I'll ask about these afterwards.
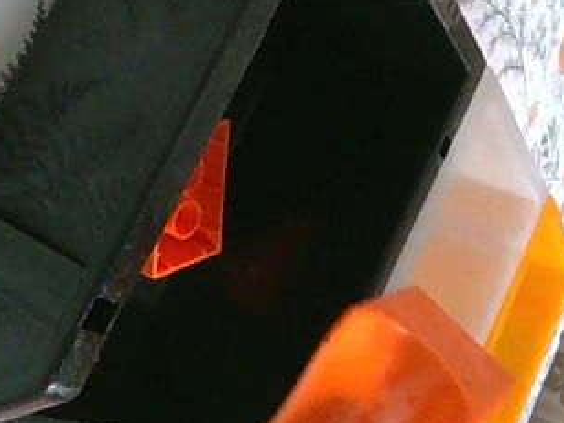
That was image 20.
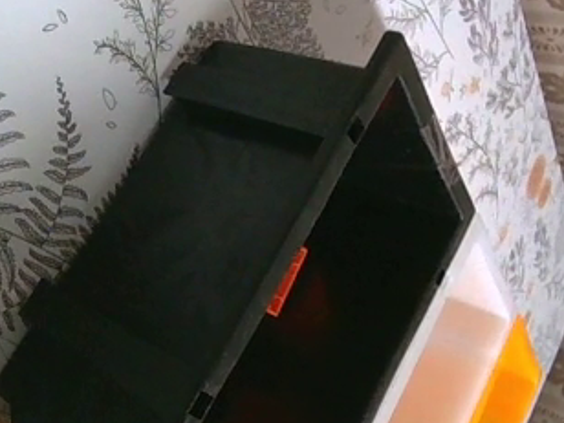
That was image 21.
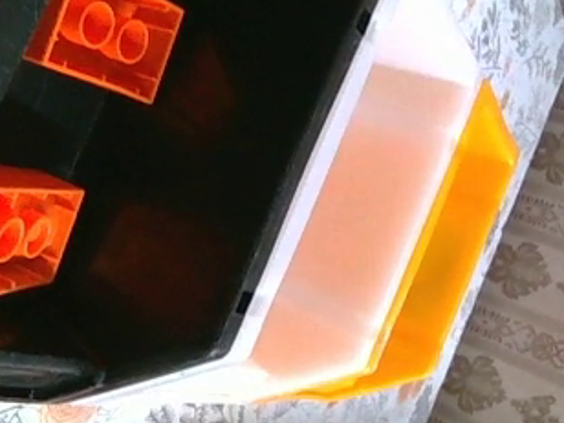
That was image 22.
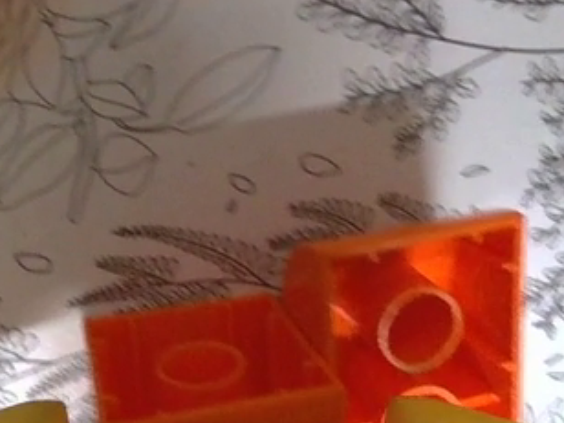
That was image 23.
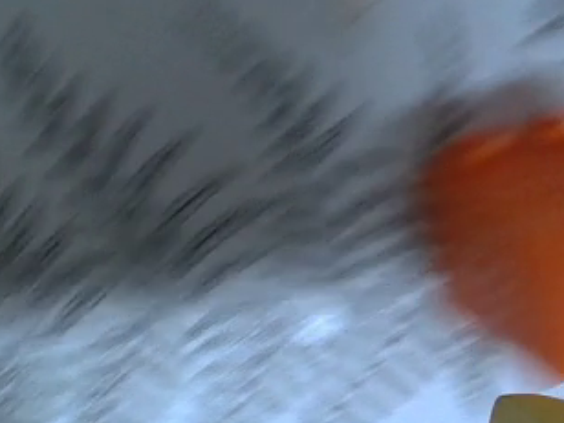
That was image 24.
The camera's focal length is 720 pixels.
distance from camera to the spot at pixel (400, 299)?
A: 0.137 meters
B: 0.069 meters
A
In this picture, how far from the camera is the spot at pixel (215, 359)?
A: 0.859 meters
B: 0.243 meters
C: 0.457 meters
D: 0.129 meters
D
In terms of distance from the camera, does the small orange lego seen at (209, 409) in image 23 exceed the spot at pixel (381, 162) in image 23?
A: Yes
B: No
B
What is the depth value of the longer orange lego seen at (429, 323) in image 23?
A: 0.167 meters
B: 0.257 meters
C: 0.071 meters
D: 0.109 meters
D
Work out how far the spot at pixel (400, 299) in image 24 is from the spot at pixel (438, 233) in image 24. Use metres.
0.014 meters
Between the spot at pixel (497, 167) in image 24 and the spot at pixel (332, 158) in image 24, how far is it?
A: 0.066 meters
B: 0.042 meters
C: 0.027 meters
C
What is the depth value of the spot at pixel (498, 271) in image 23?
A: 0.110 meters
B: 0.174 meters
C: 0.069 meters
A
